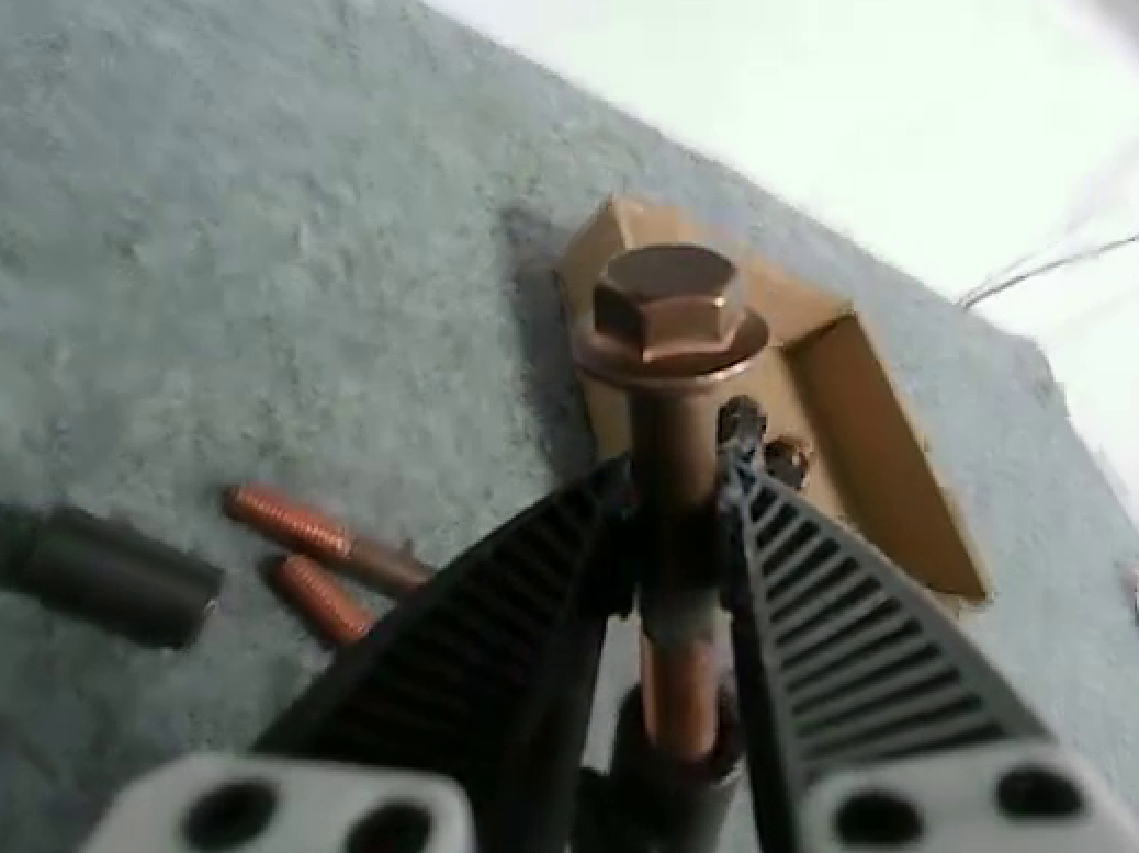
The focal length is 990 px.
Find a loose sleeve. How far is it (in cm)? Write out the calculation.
Location: (108, 573)
Opposite edges: (95, 624), (139, 531)
Apparent size = sqrt((139 - 95)^2 + (624 - 531)^2) = 103 px
Real size: about 1.9 cm
Distance from the camera = focal length * real size / apparent size = 990 * 1.9 / 103 = 18.3 cm
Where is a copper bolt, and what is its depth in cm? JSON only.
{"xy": [672, 321], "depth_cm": 10.6}
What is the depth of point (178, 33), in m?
0.324
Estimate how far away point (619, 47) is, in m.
0.504
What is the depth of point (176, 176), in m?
0.283
